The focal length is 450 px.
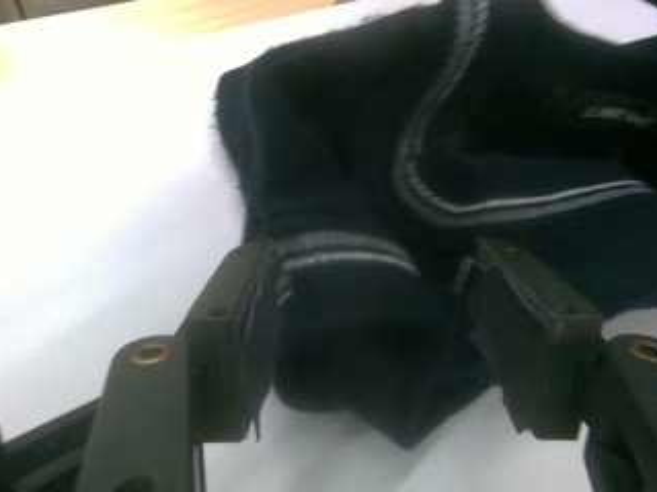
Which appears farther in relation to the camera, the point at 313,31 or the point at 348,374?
the point at 313,31

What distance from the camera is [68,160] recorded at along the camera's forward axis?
0.679 feet

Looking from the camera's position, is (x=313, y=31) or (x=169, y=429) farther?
(x=313, y=31)

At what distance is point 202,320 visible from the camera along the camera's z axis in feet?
0.236

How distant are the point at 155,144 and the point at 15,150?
0.201ft

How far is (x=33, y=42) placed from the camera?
0.956ft

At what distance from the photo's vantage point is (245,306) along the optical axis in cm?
7.9

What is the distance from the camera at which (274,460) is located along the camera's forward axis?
14.2cm

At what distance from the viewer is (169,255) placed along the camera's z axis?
18.3 centimetres

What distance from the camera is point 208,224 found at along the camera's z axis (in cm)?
19.6

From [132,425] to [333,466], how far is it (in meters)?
0.105

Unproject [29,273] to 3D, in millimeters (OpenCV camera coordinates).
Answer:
(-114, 11, 170)

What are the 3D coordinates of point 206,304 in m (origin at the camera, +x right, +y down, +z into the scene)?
(-0.021, 0.010, 0.078)

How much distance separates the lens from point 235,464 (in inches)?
5.51

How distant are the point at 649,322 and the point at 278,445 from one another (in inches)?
6.75

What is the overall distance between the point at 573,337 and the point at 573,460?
4.62 inches

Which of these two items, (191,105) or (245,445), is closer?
(245,445)
